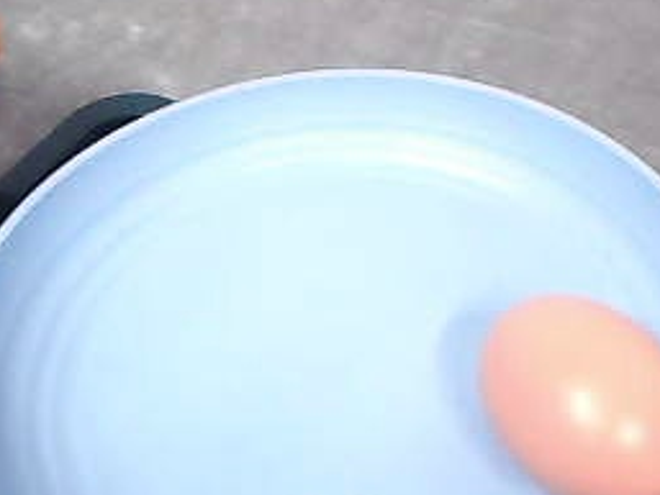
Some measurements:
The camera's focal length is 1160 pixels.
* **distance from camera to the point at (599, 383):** 253 mm
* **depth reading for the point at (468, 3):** 434 mm
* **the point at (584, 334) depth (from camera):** 261 mm
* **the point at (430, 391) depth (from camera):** 301 mm
